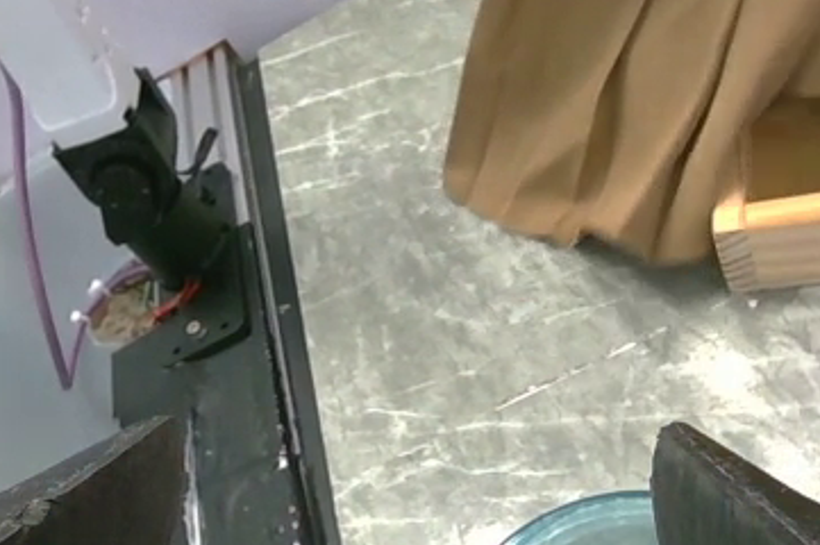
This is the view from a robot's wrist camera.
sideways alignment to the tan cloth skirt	Right by 144 mm
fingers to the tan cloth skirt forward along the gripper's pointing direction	329 mm
